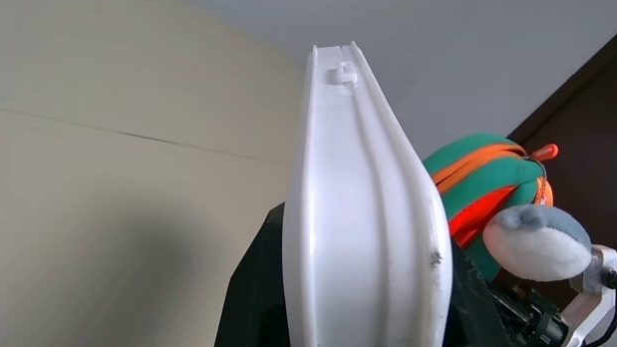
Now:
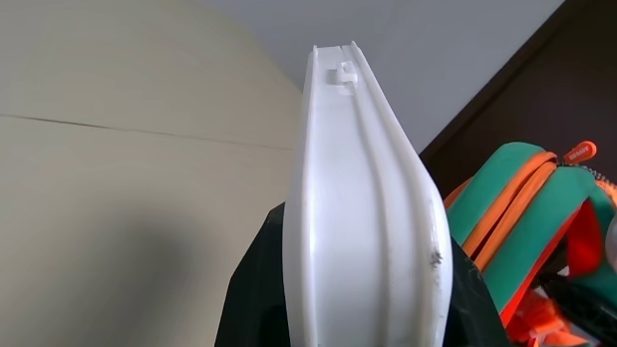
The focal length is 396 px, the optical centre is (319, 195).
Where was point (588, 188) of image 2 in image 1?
moved
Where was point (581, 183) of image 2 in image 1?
moved
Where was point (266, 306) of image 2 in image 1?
on the gripper
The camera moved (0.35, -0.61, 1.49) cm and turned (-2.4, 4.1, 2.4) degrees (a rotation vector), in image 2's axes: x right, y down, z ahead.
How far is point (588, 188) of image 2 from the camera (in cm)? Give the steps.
In image 1: it moved, so can't triangulate
Depth by eye ≈ 29.1 cm
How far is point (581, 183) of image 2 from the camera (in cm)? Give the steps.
In image 1: it moved, so can't triangulate
Depth by eye ≈ 29.3 cm
